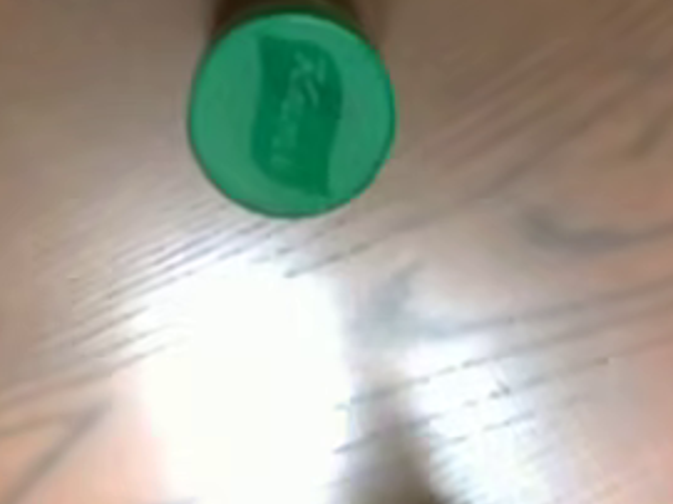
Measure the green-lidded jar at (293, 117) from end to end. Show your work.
Physical size ≈ 6.7 cm
Opposite edges: (293, 6), (293, 217)
Apparent size = 217 − 6 = 211 px
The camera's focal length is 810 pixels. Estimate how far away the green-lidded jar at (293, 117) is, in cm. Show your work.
Distance = focal length × physical size / apparent size = 810 × 6.7 / 211 = 25.7 cm
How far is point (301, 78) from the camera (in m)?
0.246
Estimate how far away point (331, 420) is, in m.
0.374
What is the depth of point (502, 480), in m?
0.379
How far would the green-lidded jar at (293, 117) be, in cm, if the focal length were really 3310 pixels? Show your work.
Distance = focal length × physical size / apparent size = 3310 × 6.7 / 211 = 105.1 cm
